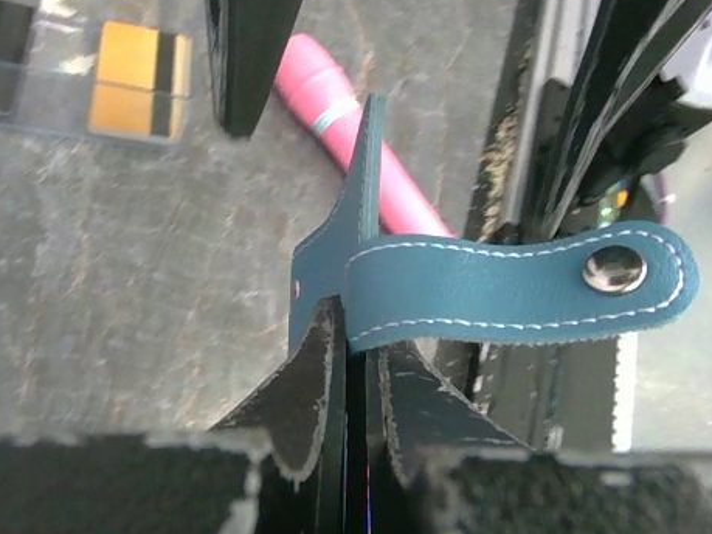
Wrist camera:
What's the camera depth reading for pixel (245, 152)? Report lengths in cm.
Answer: 46.8 cm
How far is pixel (93, 306) from me, looking through this camera? Report lengths in cm.
Answer: 38.9 cm
need distance pixel (93, 306) to pixel (653, 301)
Report lengths in cm.
Answer: 34.9 cm
Range to pixel (79, 311)? Report lengths in cm.
Answer: 38.5 cm
Range to pixel (314, 173)? Report lengths in cm.
Answer: 48.2 cm
Estimate the distance between the camera and pixel (587, 10). Report lengths in cm.
Answer: 69.7 cm
